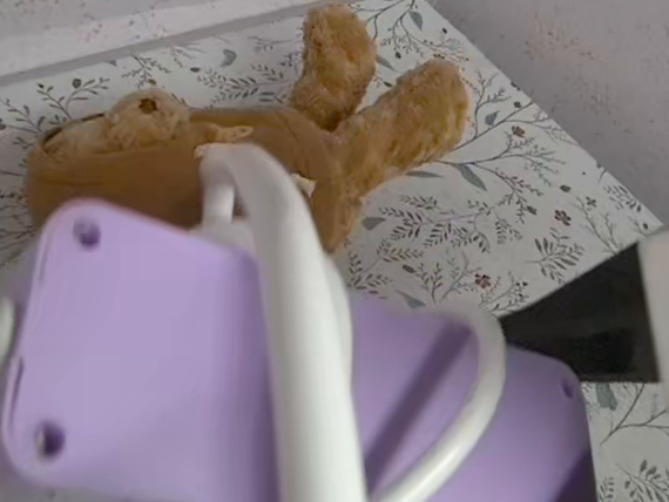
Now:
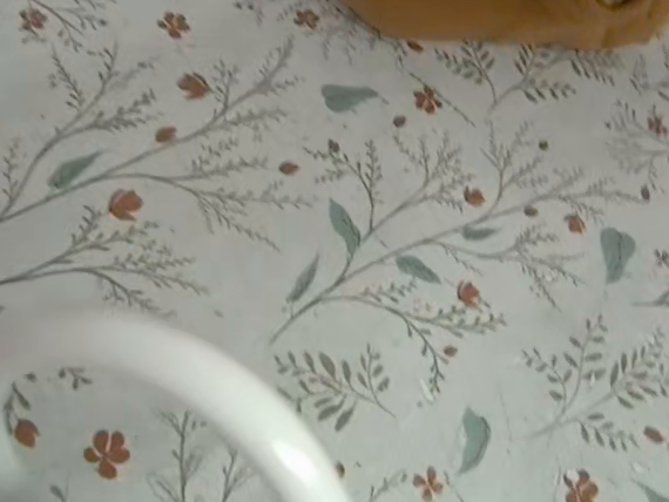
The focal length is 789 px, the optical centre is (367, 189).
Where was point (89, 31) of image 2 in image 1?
out of view
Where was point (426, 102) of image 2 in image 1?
hidden
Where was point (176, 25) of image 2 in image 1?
out of view
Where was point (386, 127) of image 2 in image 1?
hidden
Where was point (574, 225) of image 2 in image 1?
hidden
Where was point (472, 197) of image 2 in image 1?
hidden
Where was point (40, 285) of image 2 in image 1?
out of view
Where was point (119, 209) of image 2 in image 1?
out of view
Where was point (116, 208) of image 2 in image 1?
out of view
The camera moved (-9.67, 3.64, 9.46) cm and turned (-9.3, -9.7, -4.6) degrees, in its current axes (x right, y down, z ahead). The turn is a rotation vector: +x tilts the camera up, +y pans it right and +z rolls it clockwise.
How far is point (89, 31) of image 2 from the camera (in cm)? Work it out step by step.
Same point in image 1: out of view, so can't triangulate
Depth ≈ 39.6 cm
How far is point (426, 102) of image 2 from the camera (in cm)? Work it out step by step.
Same point in image 1: hidden, so can't triangulate
Depth ≈ 41.9 cm
